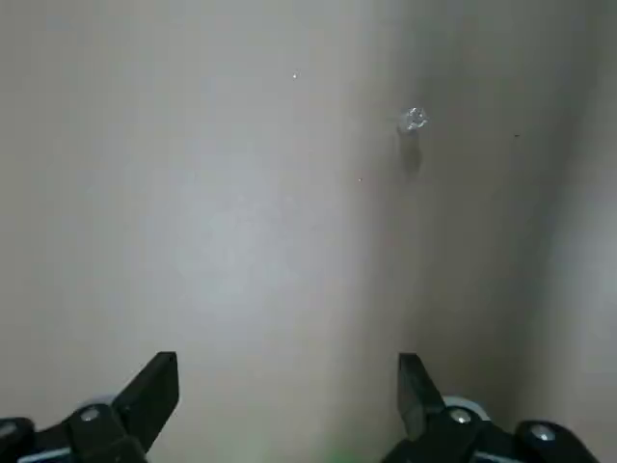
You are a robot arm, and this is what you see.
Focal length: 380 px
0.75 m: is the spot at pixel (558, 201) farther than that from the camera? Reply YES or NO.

NO.

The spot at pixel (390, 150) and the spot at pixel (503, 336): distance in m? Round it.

Approximately 0.36 m.

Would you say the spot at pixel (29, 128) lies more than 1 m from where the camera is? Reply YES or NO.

NO.

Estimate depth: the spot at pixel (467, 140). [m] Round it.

Approximately 0.54 m.

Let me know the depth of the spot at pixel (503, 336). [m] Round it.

Approximately 0.61 m.

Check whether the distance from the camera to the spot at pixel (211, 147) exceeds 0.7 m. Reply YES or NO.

NO.

